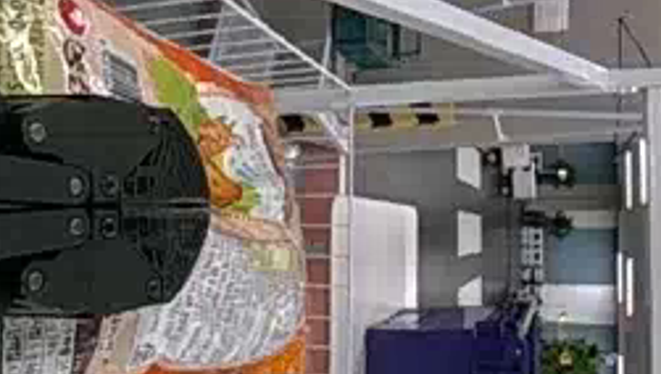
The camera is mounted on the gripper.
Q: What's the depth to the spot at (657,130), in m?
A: 0.411m
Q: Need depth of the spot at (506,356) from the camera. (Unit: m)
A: 1.019m
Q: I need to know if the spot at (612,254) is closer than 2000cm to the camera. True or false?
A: true
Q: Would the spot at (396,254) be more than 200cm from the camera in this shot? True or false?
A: false
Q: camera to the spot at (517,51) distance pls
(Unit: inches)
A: 14.3in
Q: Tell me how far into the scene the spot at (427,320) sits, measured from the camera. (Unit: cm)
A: 124.5cm
